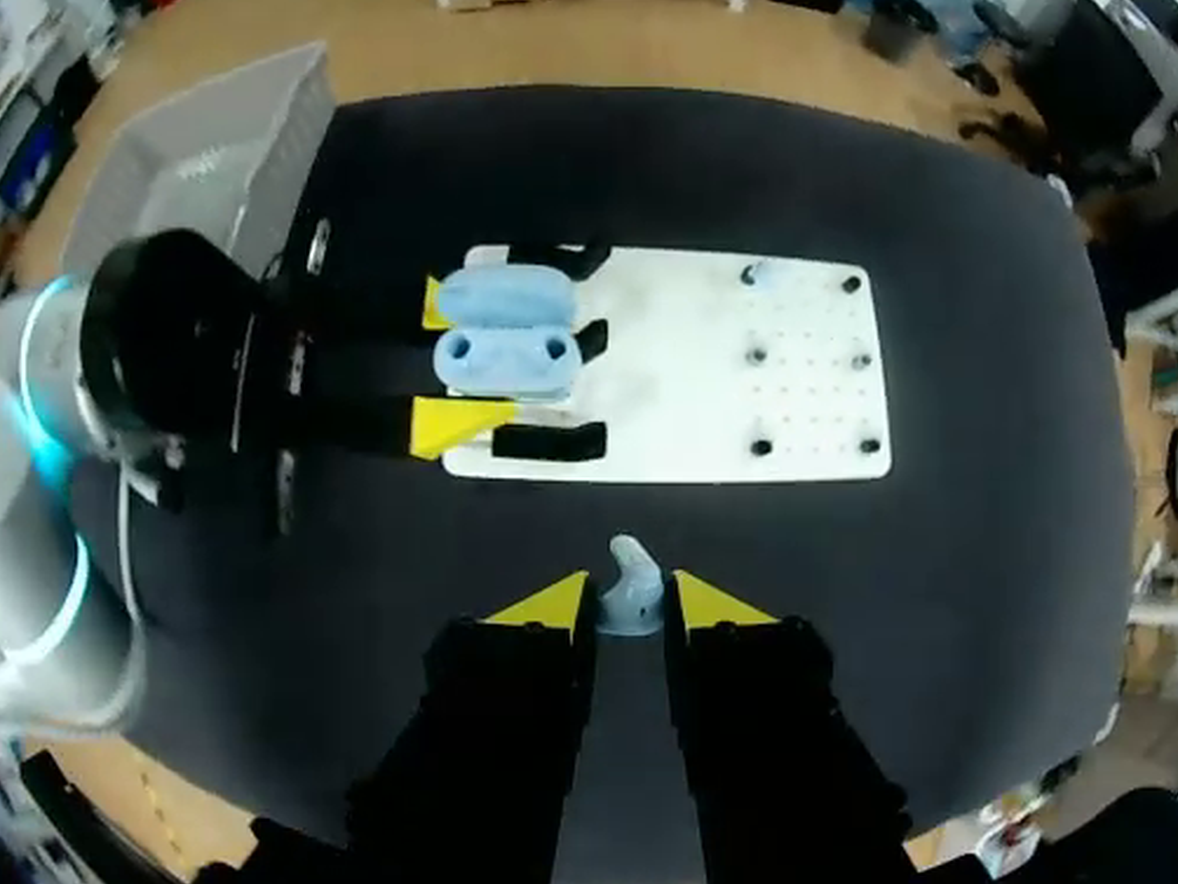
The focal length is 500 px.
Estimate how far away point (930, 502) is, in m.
0.32
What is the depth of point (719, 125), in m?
0.38
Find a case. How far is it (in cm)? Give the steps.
Position in the image: (510, 331)
Opposite edges: (506, 396), (512, 263)
Apparent size = √((512 − 506)² + (396 − 263)²) = 133 px
Real size ≈ 4.4 cm
Depth = focal length × real size ÷ apparent size = 500 × 4.4 ÷ 133 = 16.5 cm
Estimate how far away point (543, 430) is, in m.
0.28
